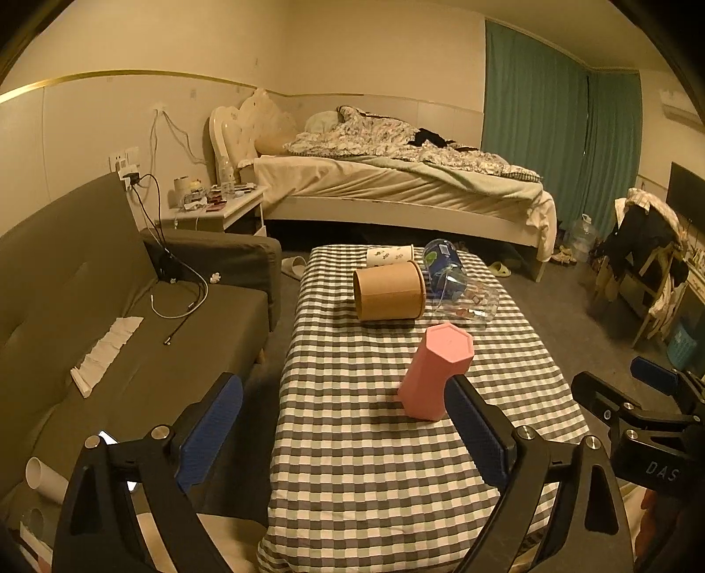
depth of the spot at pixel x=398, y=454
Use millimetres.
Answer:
234 millimetres
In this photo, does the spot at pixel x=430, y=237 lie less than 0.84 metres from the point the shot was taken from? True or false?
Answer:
false
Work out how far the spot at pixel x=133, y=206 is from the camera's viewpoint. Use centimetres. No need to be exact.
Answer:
78 centimetres
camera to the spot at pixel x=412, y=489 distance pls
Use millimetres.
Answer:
203 millimetres
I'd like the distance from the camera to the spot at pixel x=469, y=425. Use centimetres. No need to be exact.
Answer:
8 centimetres
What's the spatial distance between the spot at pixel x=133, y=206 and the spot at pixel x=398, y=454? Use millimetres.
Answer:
1159 millimetres
